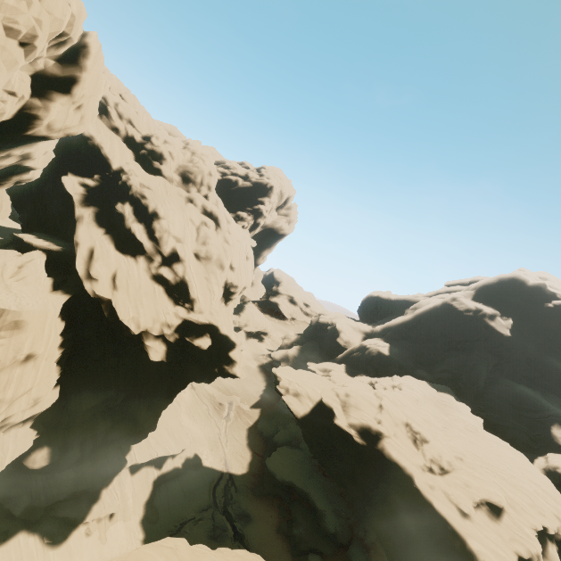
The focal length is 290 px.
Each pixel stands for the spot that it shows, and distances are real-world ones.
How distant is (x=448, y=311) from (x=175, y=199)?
60736mm

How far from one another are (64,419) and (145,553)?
1492 cm

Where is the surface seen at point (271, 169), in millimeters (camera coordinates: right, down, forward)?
(-2171, -26883, 69449)

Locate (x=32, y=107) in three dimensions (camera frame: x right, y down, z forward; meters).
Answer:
(-17.99, -12.56, 20.90)

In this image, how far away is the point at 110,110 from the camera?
136 ft

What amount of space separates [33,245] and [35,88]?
14812mm

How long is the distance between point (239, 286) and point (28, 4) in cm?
3352

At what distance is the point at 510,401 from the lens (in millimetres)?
51086

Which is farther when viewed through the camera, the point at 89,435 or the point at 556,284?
the point at 556,284

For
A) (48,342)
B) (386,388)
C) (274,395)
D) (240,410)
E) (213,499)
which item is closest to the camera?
(48,342)

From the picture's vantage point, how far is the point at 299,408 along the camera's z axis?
3866cm

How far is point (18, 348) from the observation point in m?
21.2

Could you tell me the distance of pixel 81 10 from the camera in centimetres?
2167

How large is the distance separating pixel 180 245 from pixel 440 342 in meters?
57.2

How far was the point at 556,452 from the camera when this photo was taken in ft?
141

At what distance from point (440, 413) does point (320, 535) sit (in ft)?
75.5

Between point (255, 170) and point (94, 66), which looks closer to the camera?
point (94, 66)

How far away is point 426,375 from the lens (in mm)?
56228

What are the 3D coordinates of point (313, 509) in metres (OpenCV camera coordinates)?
(4.45, 30.96, 38.40)

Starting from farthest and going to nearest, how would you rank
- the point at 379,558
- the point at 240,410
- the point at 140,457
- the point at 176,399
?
the point at 240,410
the point at 176,399
the point at 140,457
the point at 379,558

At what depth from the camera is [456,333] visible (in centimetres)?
5992

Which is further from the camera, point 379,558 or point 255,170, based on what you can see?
point 255,170

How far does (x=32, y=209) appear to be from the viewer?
34.3 metres
